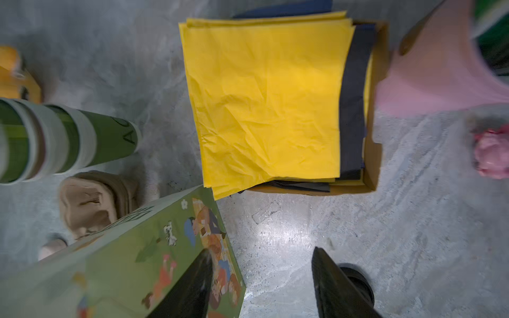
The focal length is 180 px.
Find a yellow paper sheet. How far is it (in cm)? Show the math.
Pixel: (264, 73)
Edges: (193, 111), (337, 105)
Size in the image = sqrt((337 - 193)^2 + (111 - 105)^2) = 144 px
True size: about 19.8 cm
Depth = focal length * true size / size in the image = 180 * 19.8 / 144 = 24.8 cm
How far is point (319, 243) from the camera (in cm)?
32.1
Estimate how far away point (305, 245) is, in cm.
32.4
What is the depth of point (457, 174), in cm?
28.1
